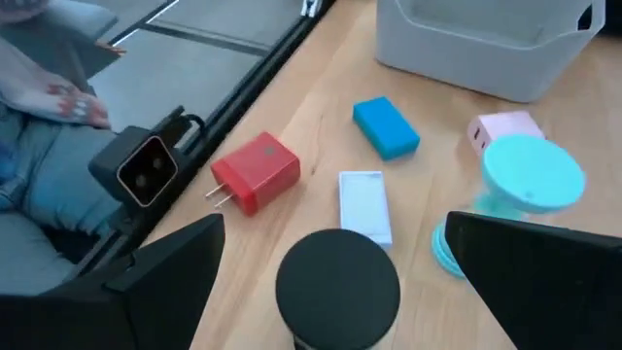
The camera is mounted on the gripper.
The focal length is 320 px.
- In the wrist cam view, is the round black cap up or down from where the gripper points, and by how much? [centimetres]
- down: 2.2 centimetres
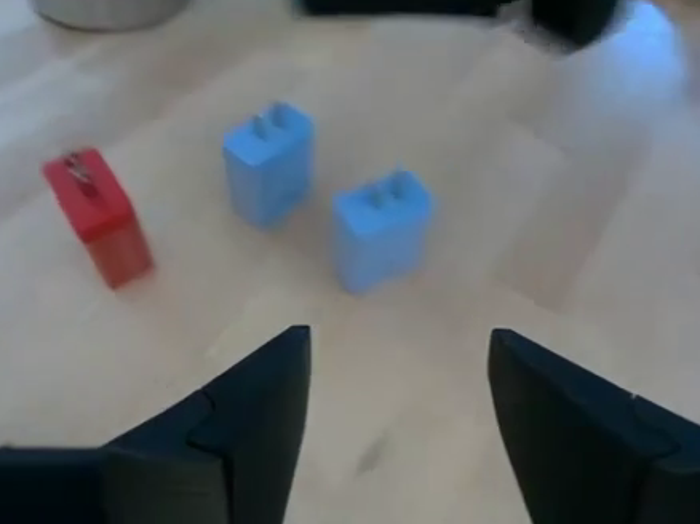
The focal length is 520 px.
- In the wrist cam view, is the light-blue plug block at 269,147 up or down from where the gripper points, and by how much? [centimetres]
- up: 1.9 centimetres
